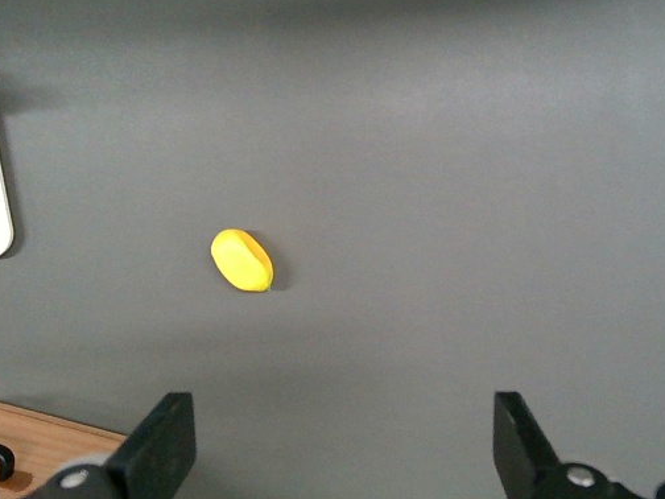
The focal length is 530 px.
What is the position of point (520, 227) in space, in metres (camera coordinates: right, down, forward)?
(0.215, -0.025, 0.584)

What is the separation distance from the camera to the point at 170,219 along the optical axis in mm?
622

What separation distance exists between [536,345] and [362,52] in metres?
0.40

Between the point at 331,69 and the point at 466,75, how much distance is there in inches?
5.84

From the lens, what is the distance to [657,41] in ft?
1.74

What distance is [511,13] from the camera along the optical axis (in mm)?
538

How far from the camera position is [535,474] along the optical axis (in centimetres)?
10.5

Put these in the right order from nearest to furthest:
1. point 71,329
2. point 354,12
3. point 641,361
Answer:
point 354,12 → point 641,361 → point 71,329

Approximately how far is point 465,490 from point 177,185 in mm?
513

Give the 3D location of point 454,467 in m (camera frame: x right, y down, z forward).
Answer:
(0.153, 0.272, 0.660)

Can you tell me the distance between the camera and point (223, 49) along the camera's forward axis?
1.888 ft

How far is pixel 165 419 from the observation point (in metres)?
0.13

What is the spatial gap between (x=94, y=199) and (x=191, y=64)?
0.636ft

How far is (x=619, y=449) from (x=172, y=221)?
0.61m

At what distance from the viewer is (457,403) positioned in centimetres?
64.0

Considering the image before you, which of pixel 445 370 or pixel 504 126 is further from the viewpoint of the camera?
pixel 445 370

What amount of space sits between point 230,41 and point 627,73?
17.04 inches

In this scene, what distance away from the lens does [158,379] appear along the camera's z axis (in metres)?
0.67

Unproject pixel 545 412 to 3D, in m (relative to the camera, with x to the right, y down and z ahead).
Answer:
(0.270, 0.207, 0.660)

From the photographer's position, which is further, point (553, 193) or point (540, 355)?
point (540, 355)

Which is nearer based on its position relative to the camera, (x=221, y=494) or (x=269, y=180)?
(x=269, y=180)

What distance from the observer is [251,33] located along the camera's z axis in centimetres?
56.9

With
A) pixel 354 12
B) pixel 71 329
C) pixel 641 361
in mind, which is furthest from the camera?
pixel 71 329
